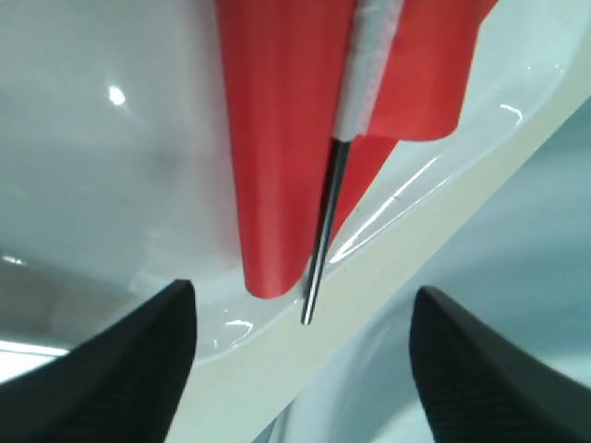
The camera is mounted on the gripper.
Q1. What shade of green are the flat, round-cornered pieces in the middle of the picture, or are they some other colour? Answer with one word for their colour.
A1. Red

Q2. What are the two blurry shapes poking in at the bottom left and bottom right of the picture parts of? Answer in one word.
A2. Gripper

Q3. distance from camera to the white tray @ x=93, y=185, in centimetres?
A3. 10.5 centimetres

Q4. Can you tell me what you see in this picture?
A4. Smooth red pieces and a thin grey-and-black stick lie in a shiny white container, with two dark gripper fingers in the foreground.

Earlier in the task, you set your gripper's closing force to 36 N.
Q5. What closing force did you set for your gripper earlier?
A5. I set it to 36 N.

